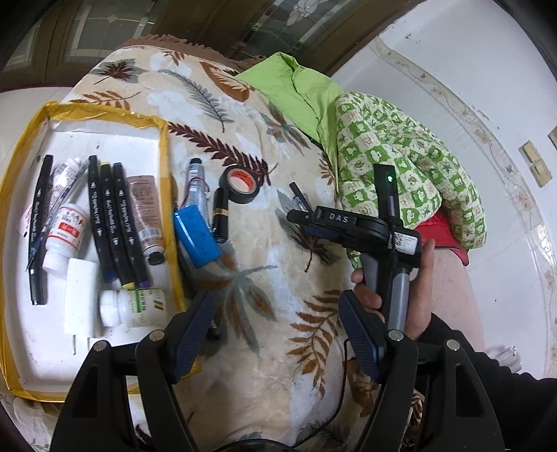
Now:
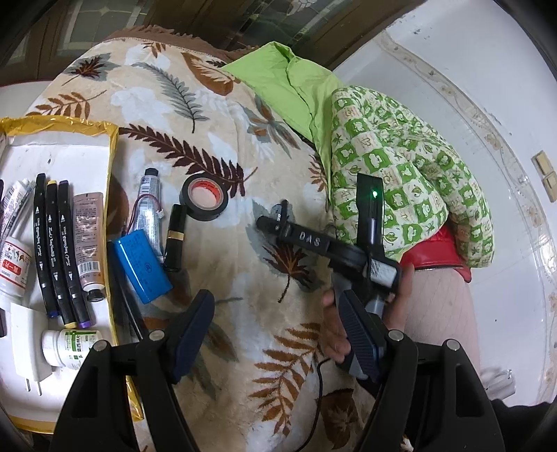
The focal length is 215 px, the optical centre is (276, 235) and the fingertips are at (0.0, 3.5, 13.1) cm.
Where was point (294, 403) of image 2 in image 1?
[326, 360]
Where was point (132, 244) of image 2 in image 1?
[189, 215]
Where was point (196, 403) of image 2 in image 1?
[243, 360]
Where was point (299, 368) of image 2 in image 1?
[328, 327]
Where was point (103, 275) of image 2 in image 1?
[164, 240]
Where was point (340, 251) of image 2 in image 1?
[367, 225]
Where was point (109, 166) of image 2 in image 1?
[160, 153]
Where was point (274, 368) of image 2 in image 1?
[305, 329]
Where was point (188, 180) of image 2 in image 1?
[227, 169]
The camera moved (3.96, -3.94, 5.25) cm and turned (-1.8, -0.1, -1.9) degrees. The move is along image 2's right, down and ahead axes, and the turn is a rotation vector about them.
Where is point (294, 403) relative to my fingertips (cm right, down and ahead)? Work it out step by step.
Same point in image 1: (326, 360)
Lens distortion: too large to triangulate
Depth by eye ≈ 20.9 cm
Right of the camera ≈ 2.3 cm
Down from the camera ≈ 21.3 cm
Offset = (right, down, depth) − fingertips = (2.3, 21.3, 20.9) − (0.0, 3.5, 13.1) = (2.3, 17.8, 7.8) cm
Is that point where the fingertips would close? no
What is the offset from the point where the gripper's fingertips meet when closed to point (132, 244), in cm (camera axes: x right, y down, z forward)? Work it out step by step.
Same point in image 1: (189, 215)
Lens distortion: too large to triangulate
Depth by eye ≈ 16.6 cm
Right of the camera ≈ -13.2 cm
Down from the camera ≈ 0.8 cm
Offset = (right, down, depth) − fingertips = (-13.2, 0.8, 16.6) − (0.0, 3.5, 13.1) = (-13.2, -2.7, 3.5) cm
Is that point where the fingertips would close? no
